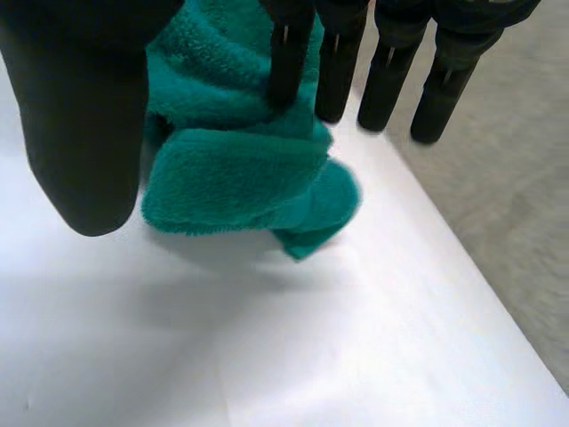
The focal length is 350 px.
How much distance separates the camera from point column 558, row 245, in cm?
51.4 cm
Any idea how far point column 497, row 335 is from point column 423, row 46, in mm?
560 mm
